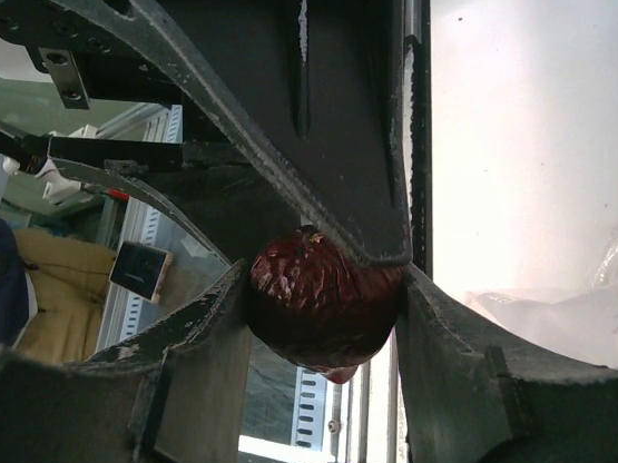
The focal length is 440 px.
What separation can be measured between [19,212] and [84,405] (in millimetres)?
2974

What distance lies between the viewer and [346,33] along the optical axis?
0.339 ft

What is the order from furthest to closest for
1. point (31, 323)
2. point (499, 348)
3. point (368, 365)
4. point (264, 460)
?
point (31, 323) > point (264, 460) > point (368, 365) > point (499, 348)

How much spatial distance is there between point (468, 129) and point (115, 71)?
335 mm

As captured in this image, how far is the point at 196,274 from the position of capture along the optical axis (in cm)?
62.3

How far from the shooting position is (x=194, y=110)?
170 mm

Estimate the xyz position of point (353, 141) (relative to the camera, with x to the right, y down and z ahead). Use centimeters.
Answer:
(1.0, -2.0, 9.7)

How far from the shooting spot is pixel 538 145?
0.362m

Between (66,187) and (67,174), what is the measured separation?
2.802 ft

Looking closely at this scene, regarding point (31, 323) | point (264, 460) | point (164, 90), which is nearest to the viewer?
point (164, 90)

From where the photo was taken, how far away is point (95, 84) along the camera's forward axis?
172 millimetres

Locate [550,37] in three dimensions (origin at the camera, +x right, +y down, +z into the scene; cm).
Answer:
(22.2, -17.9, 38.1)

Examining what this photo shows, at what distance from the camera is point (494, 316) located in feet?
0.797

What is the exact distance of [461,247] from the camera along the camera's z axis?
0.382m

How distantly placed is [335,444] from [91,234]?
2396 millimetres

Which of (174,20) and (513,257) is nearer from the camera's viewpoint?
(174,20)

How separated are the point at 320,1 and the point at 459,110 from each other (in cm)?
35.8

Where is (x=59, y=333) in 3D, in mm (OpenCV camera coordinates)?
(-494, 202, 887)

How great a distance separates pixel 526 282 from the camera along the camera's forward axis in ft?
1.110

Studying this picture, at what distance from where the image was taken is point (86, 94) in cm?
16.6

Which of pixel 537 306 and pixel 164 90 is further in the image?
pixel 537 306

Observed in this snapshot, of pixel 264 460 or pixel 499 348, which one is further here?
pixel 264 460

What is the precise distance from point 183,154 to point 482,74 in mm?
347
